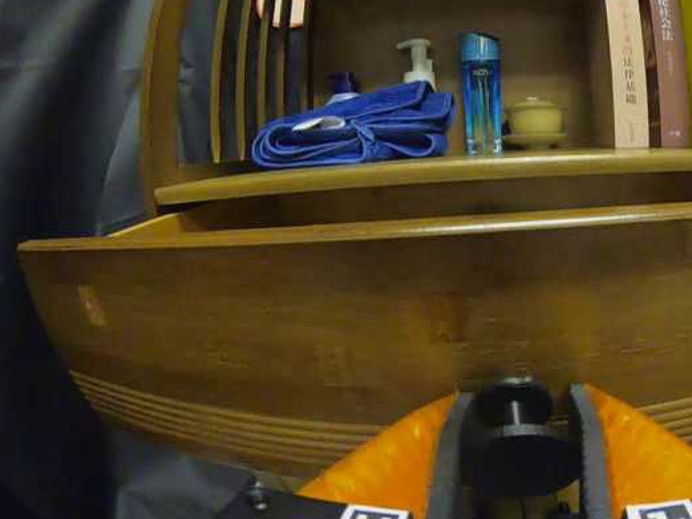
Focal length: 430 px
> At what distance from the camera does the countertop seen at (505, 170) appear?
10.0 inches
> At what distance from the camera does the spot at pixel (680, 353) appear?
5.1 inches
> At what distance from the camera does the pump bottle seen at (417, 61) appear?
21.8 inches
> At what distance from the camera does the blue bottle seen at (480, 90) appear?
20.5 inches
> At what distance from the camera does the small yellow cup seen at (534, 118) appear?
18.9 inches
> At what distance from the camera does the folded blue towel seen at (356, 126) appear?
14.8 inches
